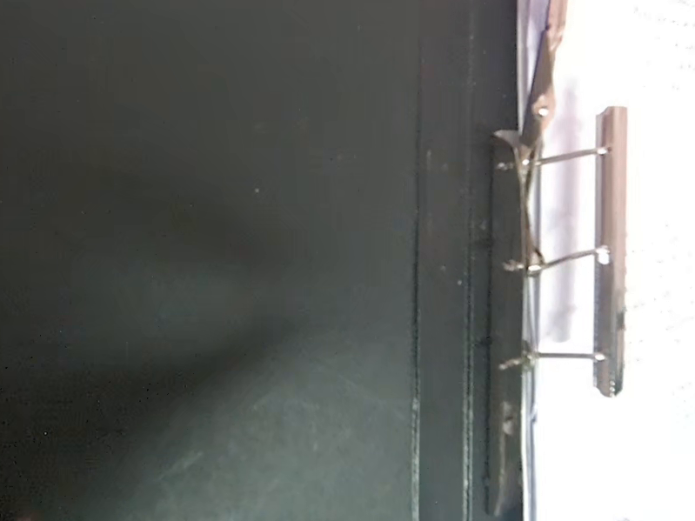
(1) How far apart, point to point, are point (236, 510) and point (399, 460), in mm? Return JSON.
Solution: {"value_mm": 42}
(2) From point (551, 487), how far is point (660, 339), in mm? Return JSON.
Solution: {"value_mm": 68}
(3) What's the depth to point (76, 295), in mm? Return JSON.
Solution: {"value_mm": 93}
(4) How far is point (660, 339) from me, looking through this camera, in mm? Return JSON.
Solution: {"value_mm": 208}
